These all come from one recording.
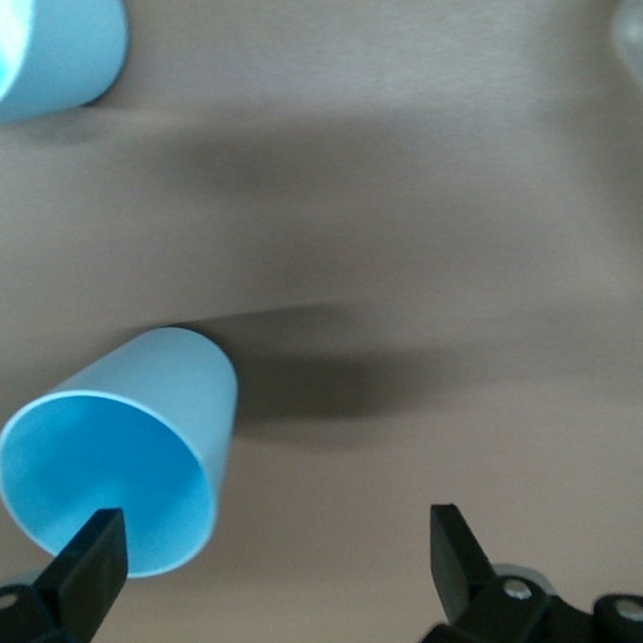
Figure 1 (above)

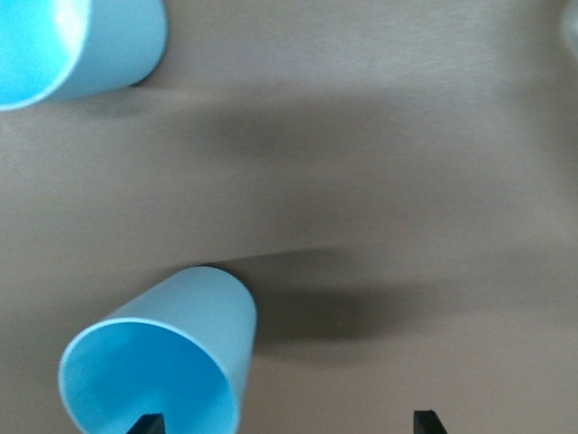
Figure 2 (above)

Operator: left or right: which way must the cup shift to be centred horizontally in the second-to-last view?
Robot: right
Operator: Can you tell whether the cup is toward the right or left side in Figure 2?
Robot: left
